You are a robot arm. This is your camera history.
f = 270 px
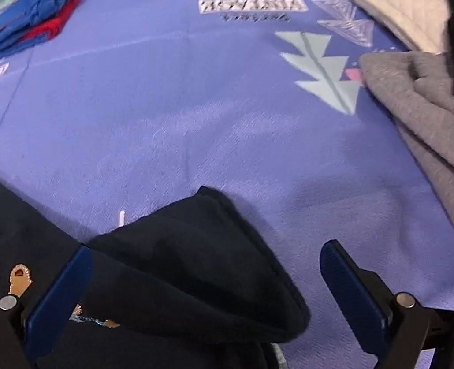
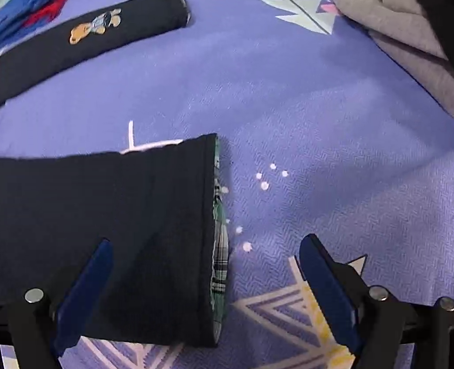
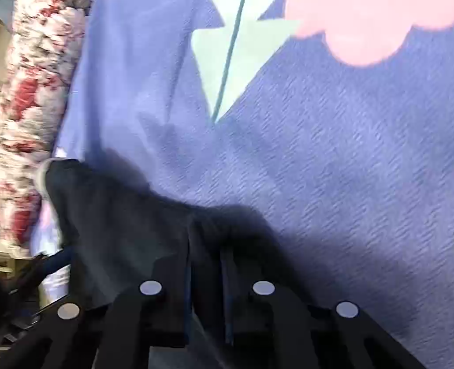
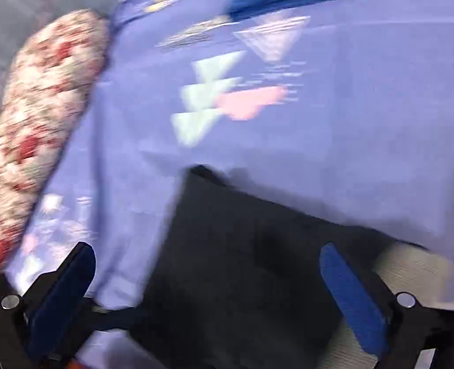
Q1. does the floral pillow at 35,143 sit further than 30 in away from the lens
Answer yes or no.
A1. no

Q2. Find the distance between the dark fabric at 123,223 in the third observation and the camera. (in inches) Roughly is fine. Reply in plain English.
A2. Roughly 7 in.

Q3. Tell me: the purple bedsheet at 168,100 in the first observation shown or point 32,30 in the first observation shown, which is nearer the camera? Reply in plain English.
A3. Looks like the purple bedsheet at 168,100 in the first observation shown.

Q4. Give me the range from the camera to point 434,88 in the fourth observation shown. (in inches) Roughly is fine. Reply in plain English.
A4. Roughly 8 in.

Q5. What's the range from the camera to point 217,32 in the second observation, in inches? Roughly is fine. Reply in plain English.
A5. Roughly 11 in.

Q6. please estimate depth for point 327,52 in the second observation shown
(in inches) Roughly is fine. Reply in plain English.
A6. The camera is 10 in from point 327,52 in the second observation shown.

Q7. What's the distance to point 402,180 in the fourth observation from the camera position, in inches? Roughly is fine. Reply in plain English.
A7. Approximately 8 in.

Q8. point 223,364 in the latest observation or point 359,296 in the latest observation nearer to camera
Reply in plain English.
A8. It's point 359,296 in the latest observation.

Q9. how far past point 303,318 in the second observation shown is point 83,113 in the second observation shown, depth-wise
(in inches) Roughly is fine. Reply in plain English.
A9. Close to 4 in.

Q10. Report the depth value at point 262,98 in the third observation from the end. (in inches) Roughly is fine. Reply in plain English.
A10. The depth is 8 in.

